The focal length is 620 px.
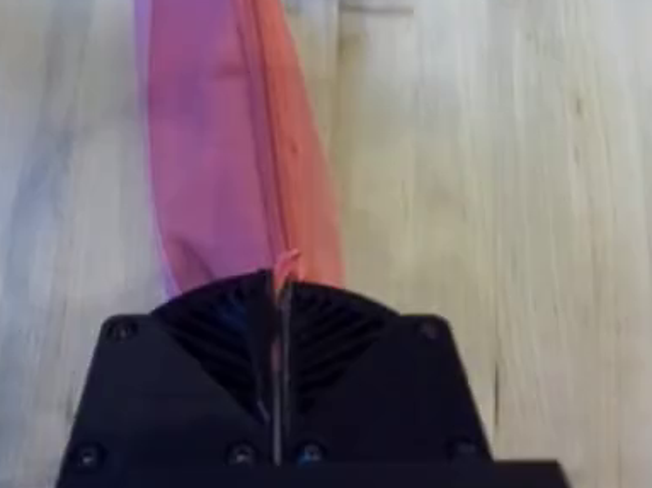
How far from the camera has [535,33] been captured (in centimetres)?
38.9

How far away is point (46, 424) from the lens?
282 millimetres

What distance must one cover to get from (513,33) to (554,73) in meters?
0.04

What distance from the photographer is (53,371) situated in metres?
0.29

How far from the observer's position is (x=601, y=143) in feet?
1.25

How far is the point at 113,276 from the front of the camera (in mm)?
303

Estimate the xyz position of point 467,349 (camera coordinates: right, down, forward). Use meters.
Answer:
(0.073, 0.055, 0.334)

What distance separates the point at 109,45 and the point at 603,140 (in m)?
0.29

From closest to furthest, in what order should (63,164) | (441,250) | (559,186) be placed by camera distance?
(63,164) < (441,250) < (559,186)

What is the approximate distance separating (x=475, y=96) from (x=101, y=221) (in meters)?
0.22

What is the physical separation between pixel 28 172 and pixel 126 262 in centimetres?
6.9

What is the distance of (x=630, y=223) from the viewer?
37.2 centimetres

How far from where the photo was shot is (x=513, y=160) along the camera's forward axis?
36.5cm

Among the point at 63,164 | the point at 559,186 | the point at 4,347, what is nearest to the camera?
the point at 4,347

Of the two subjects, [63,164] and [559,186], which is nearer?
[63,164]

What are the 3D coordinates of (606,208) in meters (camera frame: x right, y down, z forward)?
(0.159, -0.021, 0.371)

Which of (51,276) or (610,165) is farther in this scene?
(610,165)

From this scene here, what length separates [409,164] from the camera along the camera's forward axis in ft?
1.15

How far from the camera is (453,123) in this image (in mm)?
363

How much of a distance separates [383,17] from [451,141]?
0.09 metres

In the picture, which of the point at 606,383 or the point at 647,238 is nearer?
the point at 606,383

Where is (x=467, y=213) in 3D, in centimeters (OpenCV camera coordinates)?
(7.7, -1.7, 35.2)

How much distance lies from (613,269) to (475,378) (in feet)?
0.34
